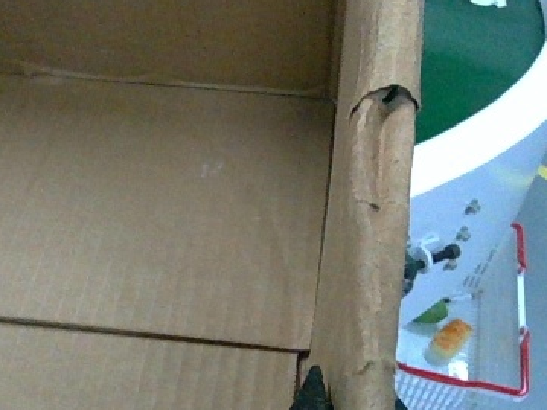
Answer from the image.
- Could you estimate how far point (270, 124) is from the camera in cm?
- Looks like 32.0 centimeters.
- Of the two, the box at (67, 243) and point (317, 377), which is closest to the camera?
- I'd say point (317, 377).
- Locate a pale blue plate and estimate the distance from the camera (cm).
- I don't see a pale blue plate.
